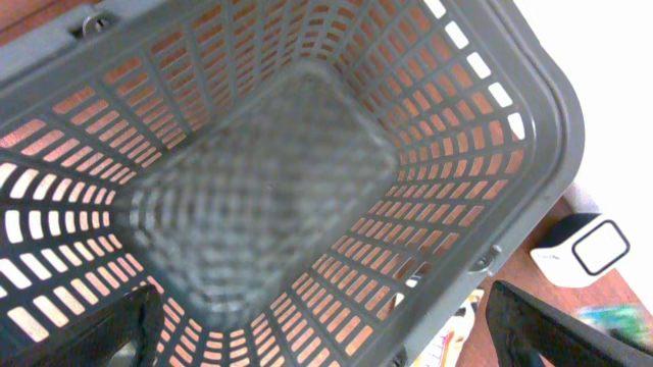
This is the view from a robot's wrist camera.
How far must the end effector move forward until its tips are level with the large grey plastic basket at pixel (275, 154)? 14.2 in
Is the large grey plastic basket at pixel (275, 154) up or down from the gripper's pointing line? Down
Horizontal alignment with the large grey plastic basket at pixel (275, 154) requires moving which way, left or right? Left
